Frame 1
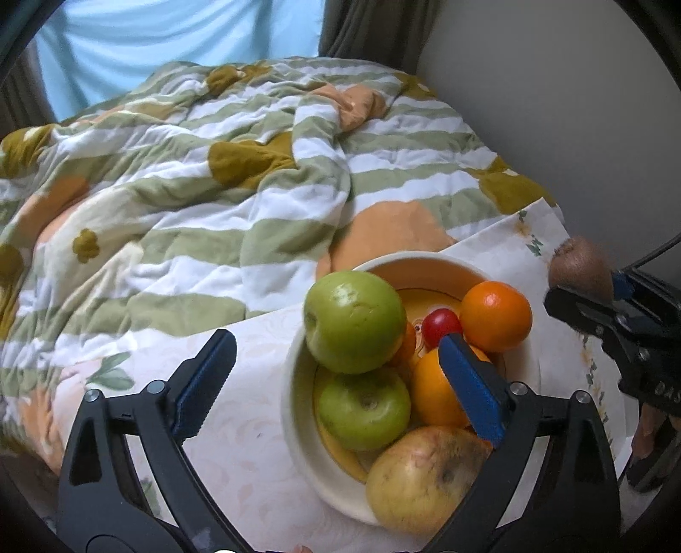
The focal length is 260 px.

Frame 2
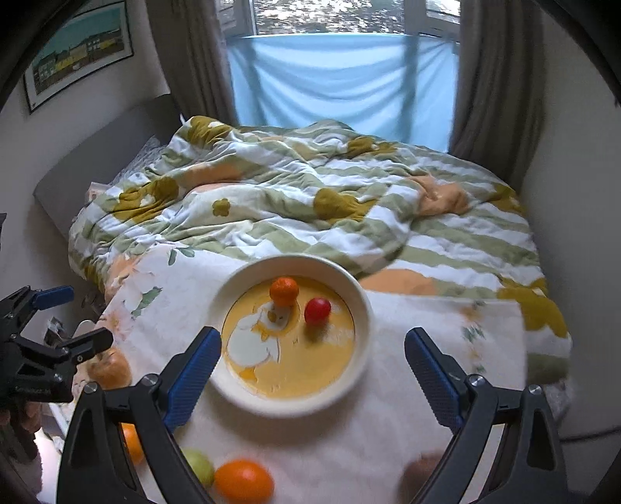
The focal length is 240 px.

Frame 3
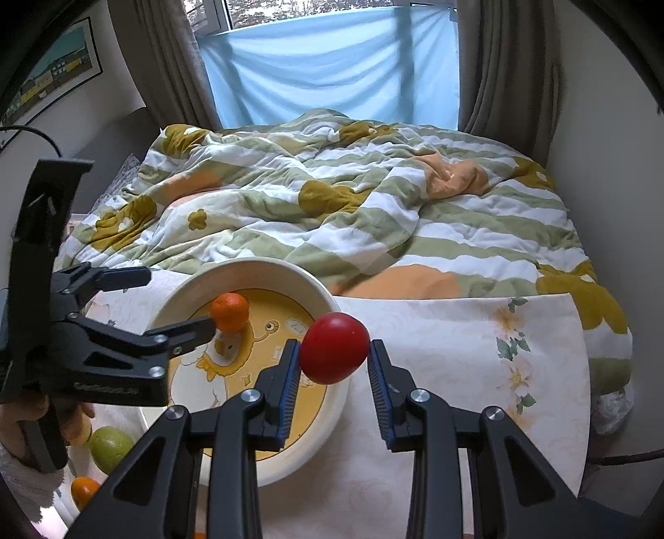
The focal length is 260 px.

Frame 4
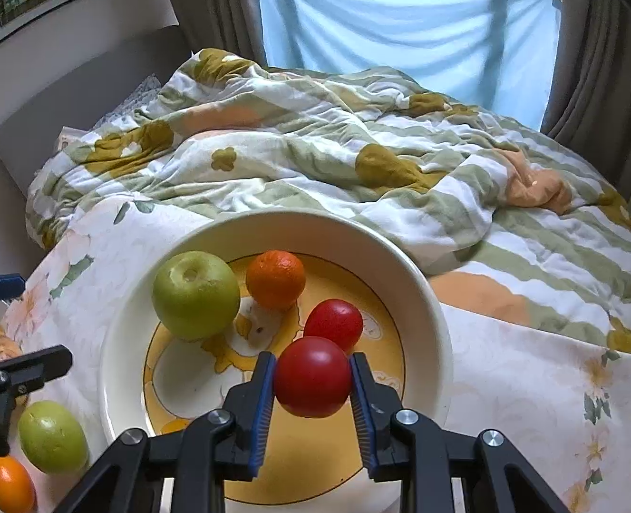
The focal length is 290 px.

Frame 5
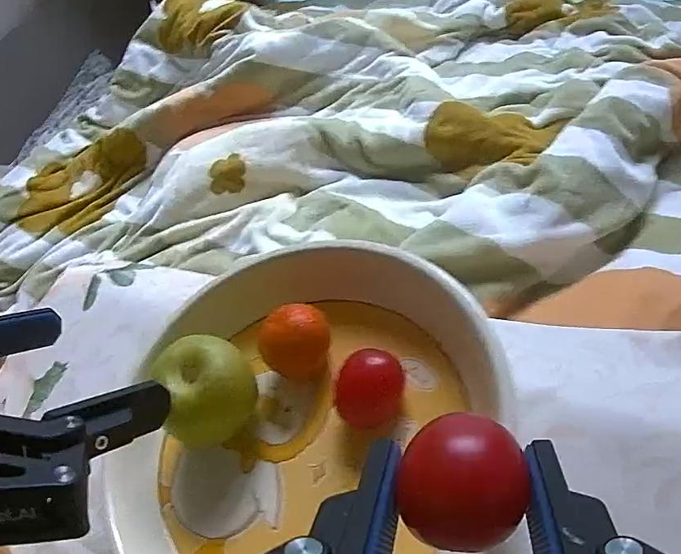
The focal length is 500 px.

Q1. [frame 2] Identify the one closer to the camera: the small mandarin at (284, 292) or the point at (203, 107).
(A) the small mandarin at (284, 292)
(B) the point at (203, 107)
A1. A

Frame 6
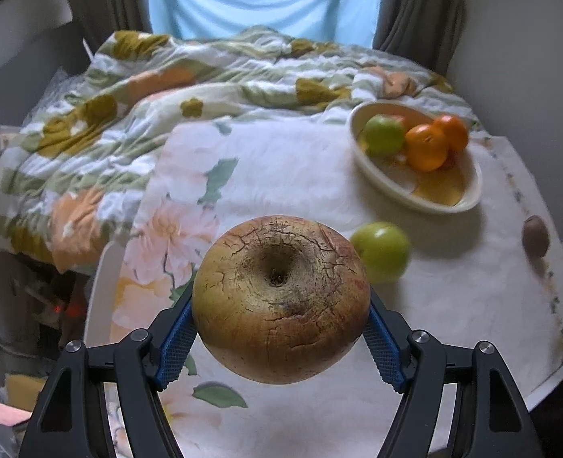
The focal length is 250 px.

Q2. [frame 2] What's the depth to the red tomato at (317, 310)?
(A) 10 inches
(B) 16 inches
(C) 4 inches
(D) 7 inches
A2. A

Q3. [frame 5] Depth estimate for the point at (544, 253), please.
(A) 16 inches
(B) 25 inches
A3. A

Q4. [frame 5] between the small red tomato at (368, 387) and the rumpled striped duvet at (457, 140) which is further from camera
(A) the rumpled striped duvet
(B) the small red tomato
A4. A

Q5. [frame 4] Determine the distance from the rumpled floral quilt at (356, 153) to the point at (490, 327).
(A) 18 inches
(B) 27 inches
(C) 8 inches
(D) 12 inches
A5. A

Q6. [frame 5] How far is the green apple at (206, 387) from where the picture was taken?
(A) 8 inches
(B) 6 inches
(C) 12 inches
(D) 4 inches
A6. A

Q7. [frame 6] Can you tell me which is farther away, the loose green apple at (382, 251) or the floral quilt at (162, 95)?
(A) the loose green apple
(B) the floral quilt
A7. B

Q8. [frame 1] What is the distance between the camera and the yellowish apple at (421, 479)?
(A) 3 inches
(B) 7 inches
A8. A

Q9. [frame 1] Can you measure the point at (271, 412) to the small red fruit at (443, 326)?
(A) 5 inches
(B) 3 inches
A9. A

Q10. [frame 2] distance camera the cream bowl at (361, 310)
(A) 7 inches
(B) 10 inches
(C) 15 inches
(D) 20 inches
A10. B

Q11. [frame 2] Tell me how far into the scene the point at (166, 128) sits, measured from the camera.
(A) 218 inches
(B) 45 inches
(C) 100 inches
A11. B

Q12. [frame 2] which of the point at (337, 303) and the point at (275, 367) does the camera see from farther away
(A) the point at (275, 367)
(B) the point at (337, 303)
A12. B

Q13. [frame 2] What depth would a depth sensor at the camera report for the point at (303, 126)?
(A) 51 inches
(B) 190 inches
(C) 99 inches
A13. A

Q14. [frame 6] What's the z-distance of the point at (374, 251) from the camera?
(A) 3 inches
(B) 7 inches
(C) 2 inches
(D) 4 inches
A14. B

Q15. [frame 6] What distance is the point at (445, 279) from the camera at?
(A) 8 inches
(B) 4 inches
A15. A

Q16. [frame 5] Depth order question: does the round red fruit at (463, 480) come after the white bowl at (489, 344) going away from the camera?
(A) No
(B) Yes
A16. A

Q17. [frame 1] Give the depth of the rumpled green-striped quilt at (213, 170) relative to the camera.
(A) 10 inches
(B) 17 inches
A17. B

